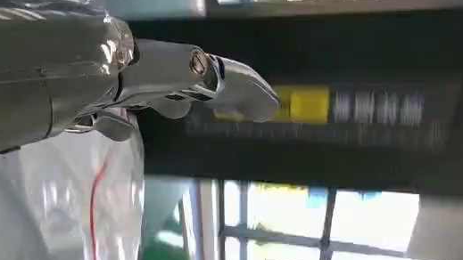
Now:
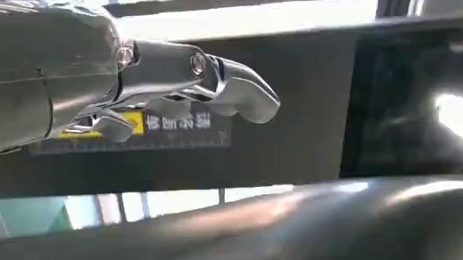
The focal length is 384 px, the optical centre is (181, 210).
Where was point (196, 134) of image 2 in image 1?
[396, 128]
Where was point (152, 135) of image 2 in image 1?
[337, 125]
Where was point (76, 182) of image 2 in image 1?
[231, 172]
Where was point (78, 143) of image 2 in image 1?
[240, 127]
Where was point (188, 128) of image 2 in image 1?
[388, 120]
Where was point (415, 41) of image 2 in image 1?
out of view
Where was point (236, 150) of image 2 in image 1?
[449, 154]
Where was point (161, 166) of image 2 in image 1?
[339, 165]
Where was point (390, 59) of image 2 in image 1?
out of view
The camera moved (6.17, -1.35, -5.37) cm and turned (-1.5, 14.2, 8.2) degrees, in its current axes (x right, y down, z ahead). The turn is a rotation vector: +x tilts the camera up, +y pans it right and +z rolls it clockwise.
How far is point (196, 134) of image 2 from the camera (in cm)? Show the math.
In image 1: (396, 128)
Lens distortion: small
Corrected for the turn = (396, 128) rotated by (1.5, -14.2, -8.2) degrees = (273, 105)
Shift in x = 273 - 196 = 77 px
Pixels from centre = 273 - 181 = 92 px
Depth = (focal length * move right - pixels from centre * move ahead) / shift = (384 * 6.17 - 92 * (-5.37)) / 77 = (2369.28 - (-494.04)) / 77 = 2863.32 / 77 = 37.2 cm
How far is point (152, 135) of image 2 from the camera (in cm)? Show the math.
In image 1: (337, 125)
Lens distortion: small
Corrected for the turn = (337, 125) rotated by (1.5, -14.2, -8.2) degrees = (222, 106)
Shift in x = 222 - 152 = 70 px
Pixels from centre = 222 - 181 = 41 px
Depth = (focal length * move right - pixels from centre * move ahead) / shift = (384 * 6.17 - 41 * (-5.37)) / 70 = (2369.28 - (-220.17)) / 70 = 2589.45 / 70 = 37.0 cm
